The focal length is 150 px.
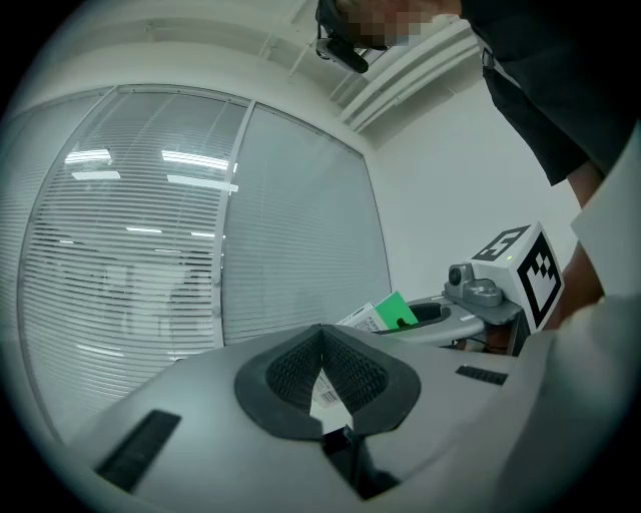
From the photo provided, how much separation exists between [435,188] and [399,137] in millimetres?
722

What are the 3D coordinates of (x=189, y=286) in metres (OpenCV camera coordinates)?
(-0.461, 0.106, 0.430)

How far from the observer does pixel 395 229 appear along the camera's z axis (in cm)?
118.4

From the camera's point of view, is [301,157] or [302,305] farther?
[301,157]

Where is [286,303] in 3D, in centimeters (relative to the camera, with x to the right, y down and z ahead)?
(-14.5, 20.3, 62.5)

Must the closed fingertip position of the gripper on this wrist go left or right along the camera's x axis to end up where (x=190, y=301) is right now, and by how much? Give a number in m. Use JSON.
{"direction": "left", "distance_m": 0.462}

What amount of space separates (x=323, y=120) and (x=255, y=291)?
155.0 centimetres

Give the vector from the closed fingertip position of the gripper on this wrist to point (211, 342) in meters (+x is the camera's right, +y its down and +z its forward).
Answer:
(-0.394, 0.252, 0.314)

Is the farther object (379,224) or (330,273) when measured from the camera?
(379,224)

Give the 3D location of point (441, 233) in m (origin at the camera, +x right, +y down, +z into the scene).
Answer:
(0.871, -0.160, 0.920)

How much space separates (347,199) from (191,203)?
0.91m

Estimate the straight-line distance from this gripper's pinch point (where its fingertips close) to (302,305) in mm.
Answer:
588

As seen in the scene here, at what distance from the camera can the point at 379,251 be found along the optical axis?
1121 millimetres

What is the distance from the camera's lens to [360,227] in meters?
1.04

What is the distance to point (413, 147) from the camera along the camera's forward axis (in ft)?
3.58

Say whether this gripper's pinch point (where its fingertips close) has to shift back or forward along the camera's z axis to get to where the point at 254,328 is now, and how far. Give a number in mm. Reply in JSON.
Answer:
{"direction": "forward", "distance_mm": 417}

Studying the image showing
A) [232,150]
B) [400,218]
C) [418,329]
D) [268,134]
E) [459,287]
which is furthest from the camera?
[400,218]

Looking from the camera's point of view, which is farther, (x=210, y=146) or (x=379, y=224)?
(x=379, y=224)

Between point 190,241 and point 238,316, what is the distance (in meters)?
0.33

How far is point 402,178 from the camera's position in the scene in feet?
3.84

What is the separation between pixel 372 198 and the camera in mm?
1249

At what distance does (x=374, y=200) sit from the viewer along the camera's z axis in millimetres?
1258

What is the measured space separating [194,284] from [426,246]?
1362 mm

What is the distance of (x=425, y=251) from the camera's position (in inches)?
39.21

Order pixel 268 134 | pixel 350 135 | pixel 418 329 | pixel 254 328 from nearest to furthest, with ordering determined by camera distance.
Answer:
pixel 418 329 < pixel 254 328 < pixel 268 134 < pixel 350 135

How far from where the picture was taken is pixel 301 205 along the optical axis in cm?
78.5

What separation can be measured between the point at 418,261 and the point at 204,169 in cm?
141.5
